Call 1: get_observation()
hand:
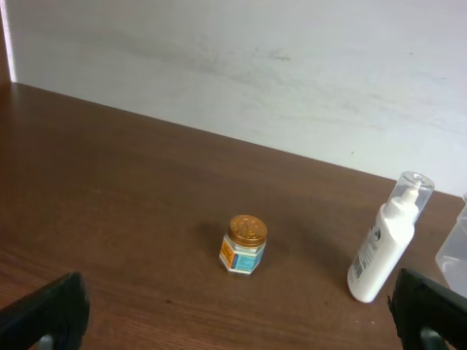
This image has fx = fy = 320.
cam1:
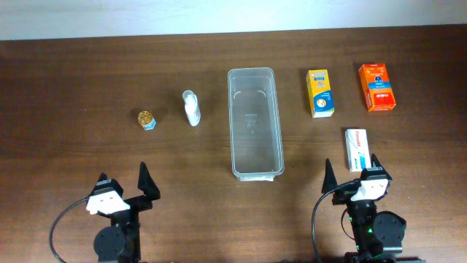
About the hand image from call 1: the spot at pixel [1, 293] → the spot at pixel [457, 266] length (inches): 18.1
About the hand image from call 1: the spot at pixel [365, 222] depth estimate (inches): 17.9
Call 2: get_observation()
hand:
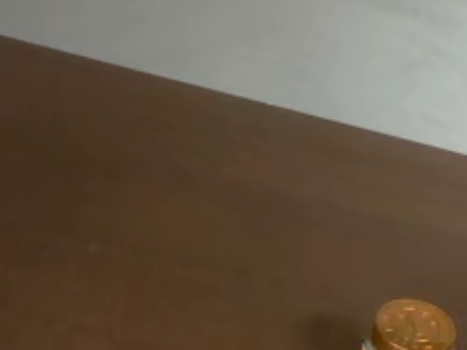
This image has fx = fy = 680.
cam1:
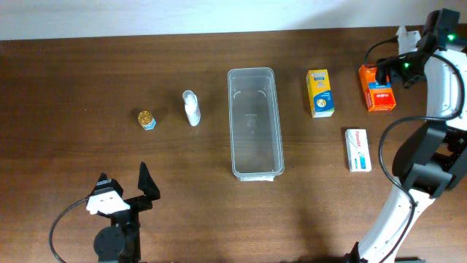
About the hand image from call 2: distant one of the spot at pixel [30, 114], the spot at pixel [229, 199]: spot at pixel [30, 114]
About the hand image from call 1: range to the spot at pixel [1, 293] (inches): 10.3
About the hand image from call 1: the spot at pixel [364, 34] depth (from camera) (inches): 20.0
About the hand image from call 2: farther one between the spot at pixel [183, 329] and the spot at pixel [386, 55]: spot at pixel [386, 55]
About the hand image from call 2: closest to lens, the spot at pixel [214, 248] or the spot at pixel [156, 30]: spot at pixel [214, 248]
